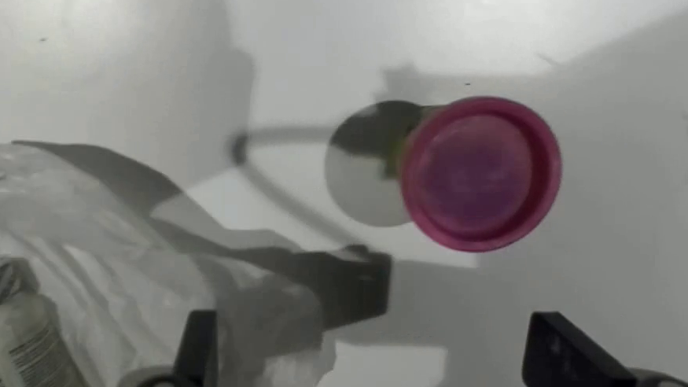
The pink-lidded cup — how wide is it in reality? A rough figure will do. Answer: 0.05 meters
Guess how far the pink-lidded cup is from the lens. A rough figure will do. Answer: 0.19 meters
